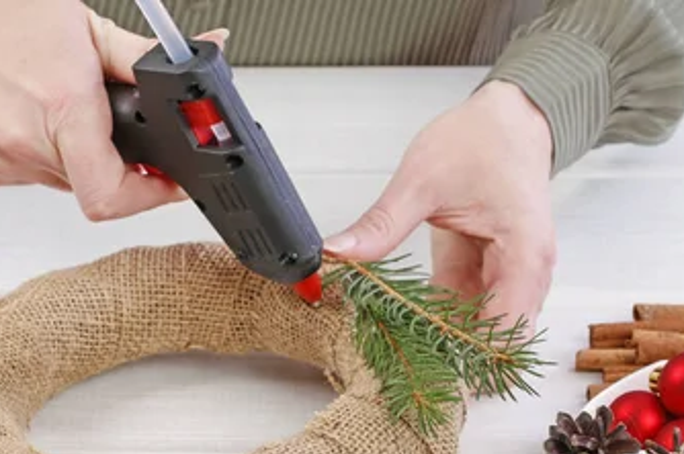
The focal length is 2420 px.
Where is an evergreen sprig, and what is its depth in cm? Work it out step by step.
Pixel: (431, 340)
Endpoints: (322, 277), (533, 393)
Span in the image = √((533 − 322)² + (393 − 277)²) = 241 px
Physical span ≈ 10.6 cm
Distance = focal length × physical span ÷ span in the image = 2420 × 10.6 ÷ 241 = 106.4 cm
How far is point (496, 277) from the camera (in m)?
1.177
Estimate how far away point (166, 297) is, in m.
1.175
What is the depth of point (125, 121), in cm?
105.1
